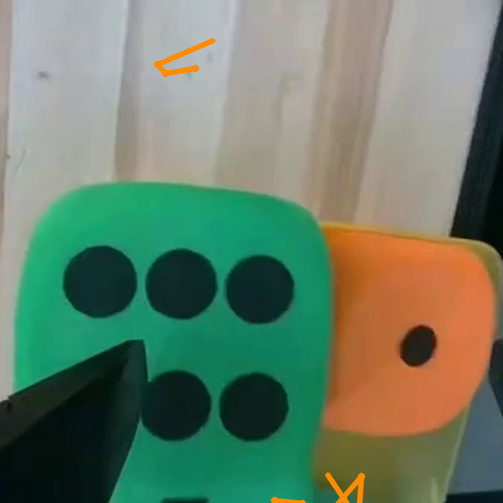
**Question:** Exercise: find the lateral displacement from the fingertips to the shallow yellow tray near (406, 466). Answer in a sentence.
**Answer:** The arm's lateral step to align the jaws with the shallow yellow tray near (406, 466) is 2 inches right.

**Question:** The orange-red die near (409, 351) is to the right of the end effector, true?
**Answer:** Yes

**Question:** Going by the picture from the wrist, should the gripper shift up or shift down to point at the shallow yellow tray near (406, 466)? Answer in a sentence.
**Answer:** To face the shallow yellow tray near (406, 466) head-on, the arm should shift in its camera frame down.

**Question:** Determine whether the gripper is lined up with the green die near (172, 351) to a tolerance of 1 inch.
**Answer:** No

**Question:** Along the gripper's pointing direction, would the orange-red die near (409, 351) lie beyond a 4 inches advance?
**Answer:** No

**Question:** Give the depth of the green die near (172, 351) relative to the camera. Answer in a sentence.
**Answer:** The green die near (172, 351) has a depth from the camera of 6 inches.

